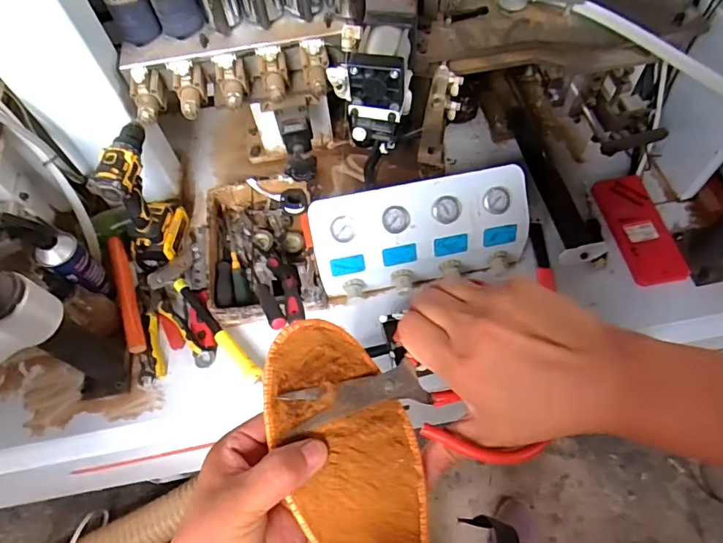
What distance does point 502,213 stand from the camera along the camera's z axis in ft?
2.867

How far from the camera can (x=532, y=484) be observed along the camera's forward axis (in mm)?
1466

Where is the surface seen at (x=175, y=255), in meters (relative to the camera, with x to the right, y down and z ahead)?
(-0.387, -0.033, 1.020)

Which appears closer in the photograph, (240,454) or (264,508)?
(264,508)

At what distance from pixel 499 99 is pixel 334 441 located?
104.2 centimetres

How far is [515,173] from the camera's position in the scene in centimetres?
85.9

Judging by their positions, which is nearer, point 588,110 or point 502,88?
point 588,110

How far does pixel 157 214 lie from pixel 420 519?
84.5 cm

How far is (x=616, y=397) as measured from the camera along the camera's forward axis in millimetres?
268

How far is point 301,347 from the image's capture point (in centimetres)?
32.1

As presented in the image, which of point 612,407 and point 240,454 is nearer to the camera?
point 612,407

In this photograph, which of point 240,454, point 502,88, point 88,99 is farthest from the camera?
point 502,88

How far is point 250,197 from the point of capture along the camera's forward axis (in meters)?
1.059

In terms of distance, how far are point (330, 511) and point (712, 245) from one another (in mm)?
905

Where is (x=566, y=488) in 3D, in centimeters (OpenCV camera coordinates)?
(58.4, 61.8, 140.1)

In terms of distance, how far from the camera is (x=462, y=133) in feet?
3.913

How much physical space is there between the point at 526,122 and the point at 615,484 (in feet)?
3.552

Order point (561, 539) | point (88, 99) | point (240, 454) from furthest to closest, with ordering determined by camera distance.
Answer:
point (561, 539)
point (88, 99)
point (240, 454)

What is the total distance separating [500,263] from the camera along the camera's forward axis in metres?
0.932

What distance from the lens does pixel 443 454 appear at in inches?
11.92

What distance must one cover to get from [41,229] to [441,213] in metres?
0.679

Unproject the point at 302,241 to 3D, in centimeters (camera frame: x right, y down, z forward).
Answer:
(-12.1, -6.1, 100.5)

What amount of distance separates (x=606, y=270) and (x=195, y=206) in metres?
0.874
